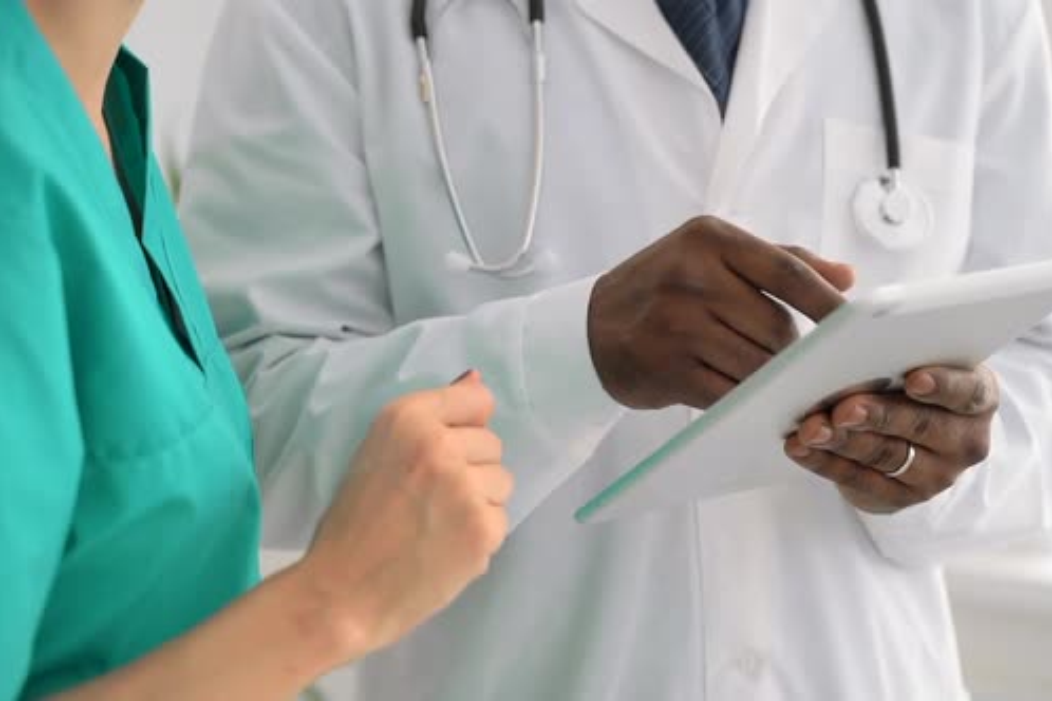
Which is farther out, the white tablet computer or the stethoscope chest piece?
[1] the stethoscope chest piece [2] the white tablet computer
[1] the stethoscope chest piece
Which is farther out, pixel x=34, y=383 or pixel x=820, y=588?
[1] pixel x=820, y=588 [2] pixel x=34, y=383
[1] pixel x=820, y=588
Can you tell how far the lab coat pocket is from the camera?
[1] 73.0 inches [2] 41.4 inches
[2] 41.4 inches
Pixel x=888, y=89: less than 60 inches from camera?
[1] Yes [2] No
[1] Yes
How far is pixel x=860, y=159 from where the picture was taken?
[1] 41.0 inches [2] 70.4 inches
[1] 41.0 inches
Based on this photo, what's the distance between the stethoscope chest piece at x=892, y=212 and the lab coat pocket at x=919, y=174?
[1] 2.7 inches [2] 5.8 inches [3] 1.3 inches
[3] 1.3 inches
